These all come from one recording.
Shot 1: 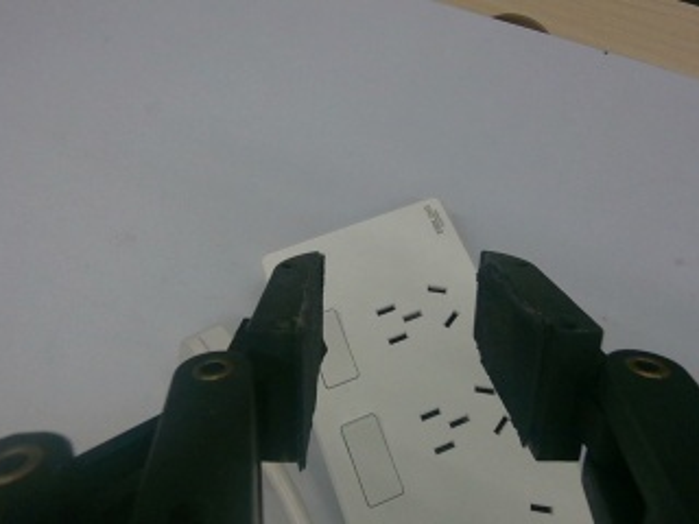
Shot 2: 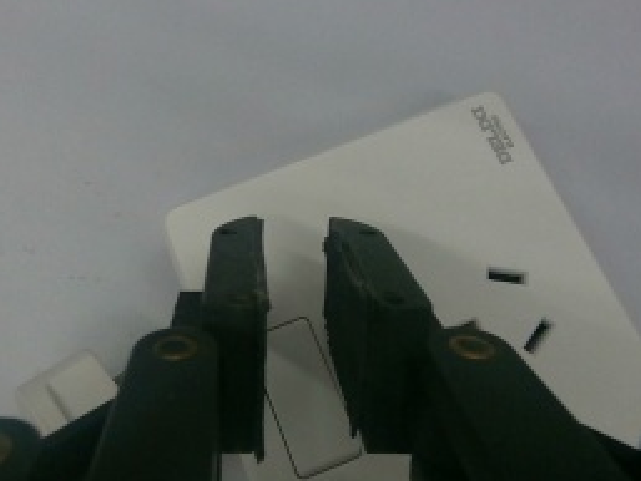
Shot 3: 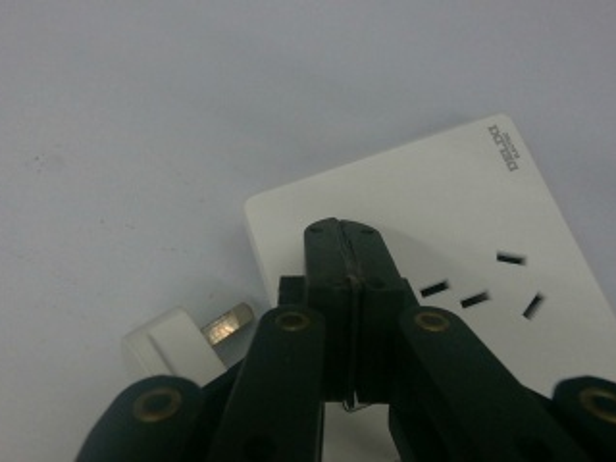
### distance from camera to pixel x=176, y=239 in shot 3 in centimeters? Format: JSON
{"value_cm": 13.9}

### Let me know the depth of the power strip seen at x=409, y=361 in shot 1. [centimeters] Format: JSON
{"value_cm": 18.5}

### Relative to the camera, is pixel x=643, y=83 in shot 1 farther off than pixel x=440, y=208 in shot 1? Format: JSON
{"value": true}

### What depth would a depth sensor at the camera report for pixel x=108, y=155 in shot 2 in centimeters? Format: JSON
{"value_cm": 14.7}

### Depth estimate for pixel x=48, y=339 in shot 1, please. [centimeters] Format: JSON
{"value_cm": 21.5}

